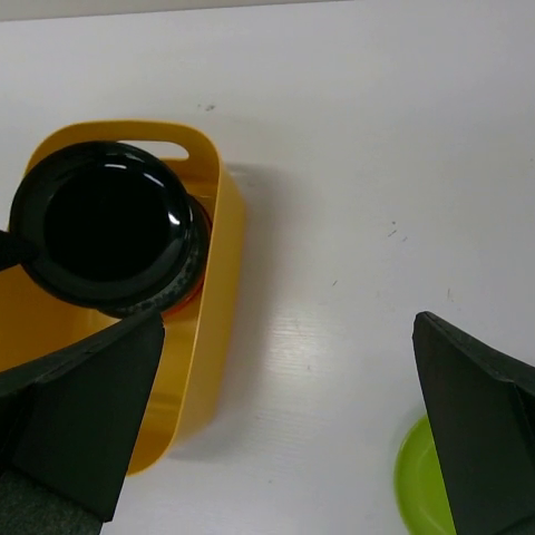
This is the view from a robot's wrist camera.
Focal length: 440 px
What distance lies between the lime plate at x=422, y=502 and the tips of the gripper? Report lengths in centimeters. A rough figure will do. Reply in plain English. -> From the end effector fingertips to the lime plate at x=422, y=502 it is 34 centimeters.
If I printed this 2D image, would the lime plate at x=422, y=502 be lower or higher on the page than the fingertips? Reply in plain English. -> The lime plate at x=422, y=502 is lower in the 2D image.
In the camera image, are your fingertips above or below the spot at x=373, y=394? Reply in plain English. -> The fingertips appear above the spot at x=373, y=394 in the camera image.
